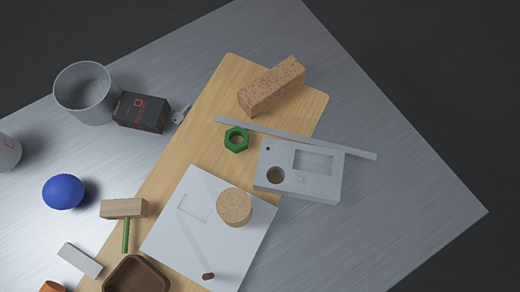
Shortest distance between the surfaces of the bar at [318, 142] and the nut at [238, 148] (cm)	0.5 cm
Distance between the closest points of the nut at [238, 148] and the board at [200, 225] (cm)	5.1 cm
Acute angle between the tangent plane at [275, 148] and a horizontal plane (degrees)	0 degrees
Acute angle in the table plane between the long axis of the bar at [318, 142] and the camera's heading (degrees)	74 degrees
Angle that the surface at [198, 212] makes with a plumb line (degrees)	89 degrees
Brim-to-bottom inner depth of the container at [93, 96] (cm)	5.6 cm
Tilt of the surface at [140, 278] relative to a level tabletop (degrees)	0 degrees
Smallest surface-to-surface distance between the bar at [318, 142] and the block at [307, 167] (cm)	1.0 cm
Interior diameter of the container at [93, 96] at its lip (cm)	9.0 cm
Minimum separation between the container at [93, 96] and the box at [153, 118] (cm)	0.6 cm
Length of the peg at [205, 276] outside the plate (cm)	5.6 cm
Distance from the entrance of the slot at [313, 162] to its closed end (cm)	1.4 cm
